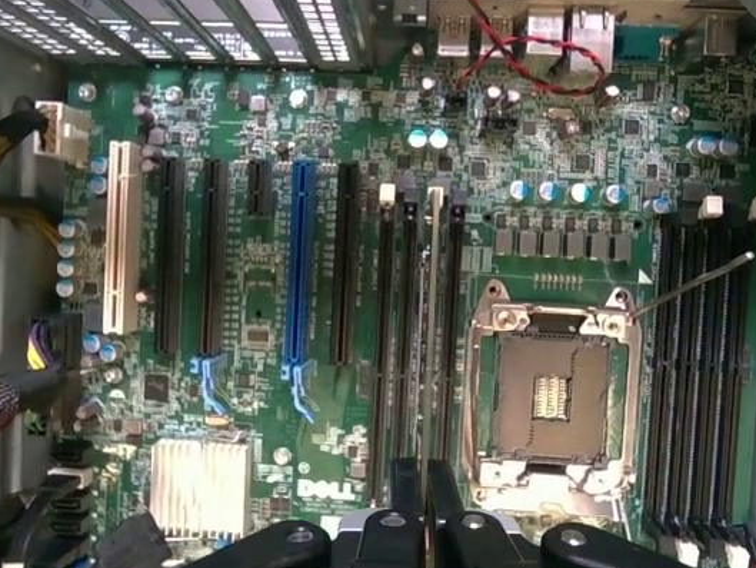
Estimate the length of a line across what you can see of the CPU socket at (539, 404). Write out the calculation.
Physical span ≈ 7.9 cm
Endpoints: (464, 400), (638, 410)
Span in pixels = √((638 - 464)² + (410 - 400)²) = 174 px
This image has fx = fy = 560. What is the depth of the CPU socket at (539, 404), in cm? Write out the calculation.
Depth = focal length · physical span / span in pixels = 560 · 7.9 / 174 = 25.4 cm
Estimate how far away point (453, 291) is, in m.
0.254
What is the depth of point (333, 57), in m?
0.242
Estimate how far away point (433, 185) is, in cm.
25.5
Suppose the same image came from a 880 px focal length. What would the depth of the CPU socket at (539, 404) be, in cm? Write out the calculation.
Depth = focal length · physical span / span in pixels = 880 · 7.9 / 174 = 40.0 cm
